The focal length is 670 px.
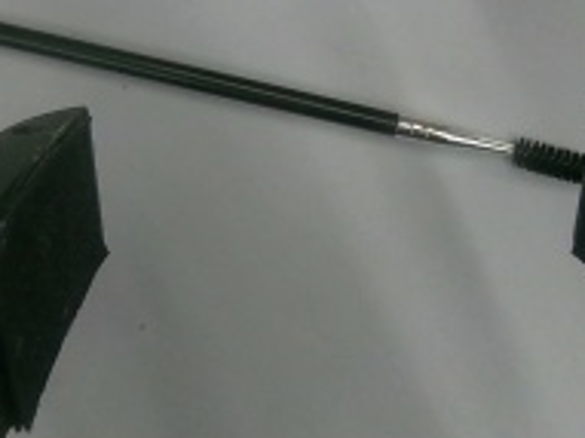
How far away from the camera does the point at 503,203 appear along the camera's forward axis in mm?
167

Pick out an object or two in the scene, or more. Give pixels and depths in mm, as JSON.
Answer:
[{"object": "white table", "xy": [289, 384], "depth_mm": 177}, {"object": "thin black brush", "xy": [258, 90], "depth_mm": 160}]

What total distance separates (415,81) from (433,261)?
0.150ft

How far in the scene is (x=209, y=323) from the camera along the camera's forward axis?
0.572 feet

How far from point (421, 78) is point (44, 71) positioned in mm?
93

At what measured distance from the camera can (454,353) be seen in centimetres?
17.5

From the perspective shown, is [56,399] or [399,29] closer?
[399,29]

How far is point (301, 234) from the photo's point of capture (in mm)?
169

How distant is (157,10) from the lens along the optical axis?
0.518ft

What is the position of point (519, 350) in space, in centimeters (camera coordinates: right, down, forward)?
(5.9, 3.4, 17.4)

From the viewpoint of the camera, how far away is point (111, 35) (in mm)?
159

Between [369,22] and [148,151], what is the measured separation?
6.3 centimetres

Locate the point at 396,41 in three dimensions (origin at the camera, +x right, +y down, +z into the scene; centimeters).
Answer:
(2.5, -4.3, 15.9)

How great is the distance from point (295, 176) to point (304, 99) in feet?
0.06

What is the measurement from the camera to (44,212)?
8.5cm

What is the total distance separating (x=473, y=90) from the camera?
6.34 inches

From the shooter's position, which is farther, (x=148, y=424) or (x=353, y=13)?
(x=148, y=424)
